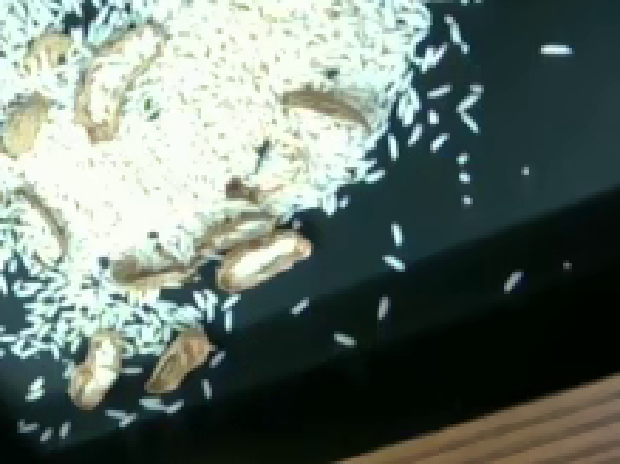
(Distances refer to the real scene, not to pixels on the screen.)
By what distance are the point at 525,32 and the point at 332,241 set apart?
0.07 m

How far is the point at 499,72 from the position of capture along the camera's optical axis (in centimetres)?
25.8

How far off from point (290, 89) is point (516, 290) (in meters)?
0.09

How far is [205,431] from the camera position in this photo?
0.28 m

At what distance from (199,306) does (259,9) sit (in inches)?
3.40

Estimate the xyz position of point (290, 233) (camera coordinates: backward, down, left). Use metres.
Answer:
(-0.265, 0.000, 0.006)

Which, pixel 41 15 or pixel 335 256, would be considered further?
pixel 335 256

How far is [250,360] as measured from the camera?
0.28 m

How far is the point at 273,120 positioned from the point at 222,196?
25 millimetres

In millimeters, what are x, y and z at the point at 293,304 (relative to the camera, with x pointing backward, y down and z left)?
(-275, 21, 6)

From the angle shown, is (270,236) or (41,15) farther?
(270,236)

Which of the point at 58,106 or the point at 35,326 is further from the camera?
the point at 35,326

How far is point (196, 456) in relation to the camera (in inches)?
10.66

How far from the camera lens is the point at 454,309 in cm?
27.9

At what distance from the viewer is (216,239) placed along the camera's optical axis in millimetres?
264

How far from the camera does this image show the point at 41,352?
274 millimetres

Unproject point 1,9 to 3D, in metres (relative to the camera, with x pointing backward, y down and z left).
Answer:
(-0.242, -0.061, 0.083)

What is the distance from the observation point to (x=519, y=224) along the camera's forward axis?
0.894ft

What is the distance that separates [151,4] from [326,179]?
6.8 cm

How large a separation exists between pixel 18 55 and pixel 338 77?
0.09 meters

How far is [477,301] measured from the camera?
279 mm
